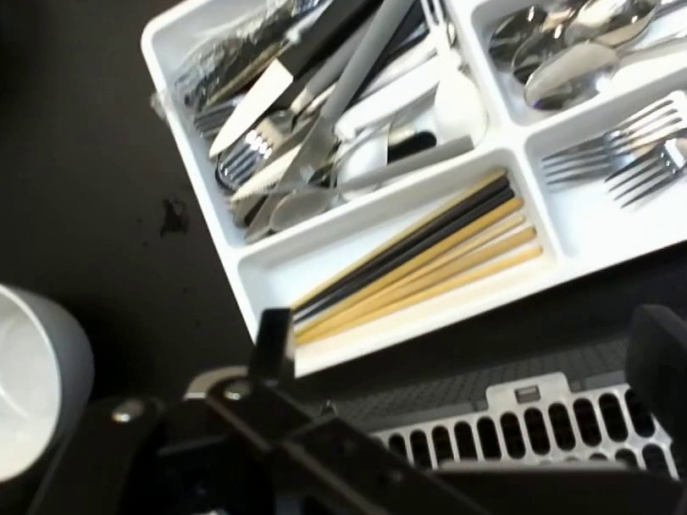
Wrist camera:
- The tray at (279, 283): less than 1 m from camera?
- Yes
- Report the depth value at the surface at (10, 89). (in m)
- Roughly 0.566 m
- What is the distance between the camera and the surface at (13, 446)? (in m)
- Roughly 0.518 m
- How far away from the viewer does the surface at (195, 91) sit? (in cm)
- Roughly 46.5 cm
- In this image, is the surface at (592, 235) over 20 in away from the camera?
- No
